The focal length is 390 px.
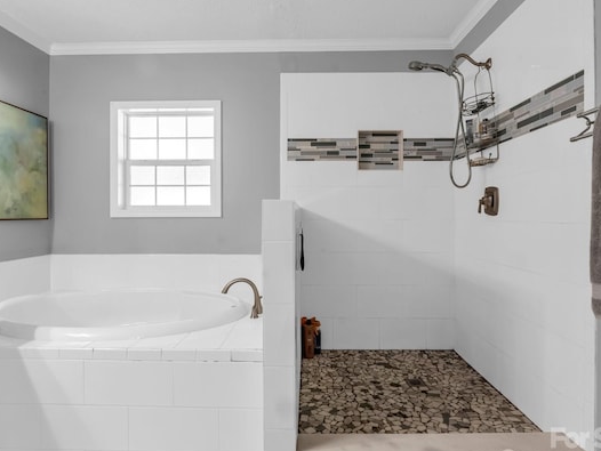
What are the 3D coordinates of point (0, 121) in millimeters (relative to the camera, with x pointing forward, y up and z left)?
(2413, 644, 1855)

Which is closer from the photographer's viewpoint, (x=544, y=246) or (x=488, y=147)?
(x=544, y=246)

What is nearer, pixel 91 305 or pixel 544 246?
pixel 544 246

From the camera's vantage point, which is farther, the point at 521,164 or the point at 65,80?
the point at 65,80

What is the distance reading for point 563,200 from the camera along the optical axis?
1.61 m

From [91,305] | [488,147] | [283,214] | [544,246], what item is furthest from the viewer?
[91,305]

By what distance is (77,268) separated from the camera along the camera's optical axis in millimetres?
2929

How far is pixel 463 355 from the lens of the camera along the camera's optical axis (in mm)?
2677

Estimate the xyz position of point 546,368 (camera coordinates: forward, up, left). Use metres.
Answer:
(1.74, -0.64, -1.10)

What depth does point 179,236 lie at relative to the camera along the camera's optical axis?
9.63 feet

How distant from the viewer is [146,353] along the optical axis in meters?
1.66

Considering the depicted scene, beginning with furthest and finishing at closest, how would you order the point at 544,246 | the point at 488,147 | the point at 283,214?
the point at 488,147 > the point at 544,246 > the point at 283,214

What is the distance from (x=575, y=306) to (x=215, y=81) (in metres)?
2.60

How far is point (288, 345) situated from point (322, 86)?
78.6 inches

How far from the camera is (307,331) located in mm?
2654

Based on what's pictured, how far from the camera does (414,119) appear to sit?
2825 millimetres

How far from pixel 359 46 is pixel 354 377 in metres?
2.27

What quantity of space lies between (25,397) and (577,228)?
7.87 ft

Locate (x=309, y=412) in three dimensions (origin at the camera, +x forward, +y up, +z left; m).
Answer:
(1.90, -0.91, -0.04)

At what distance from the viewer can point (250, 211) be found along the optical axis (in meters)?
2.91

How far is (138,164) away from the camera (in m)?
3.02

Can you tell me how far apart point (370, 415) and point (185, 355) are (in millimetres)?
915

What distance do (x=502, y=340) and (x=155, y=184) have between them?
2.60 meters
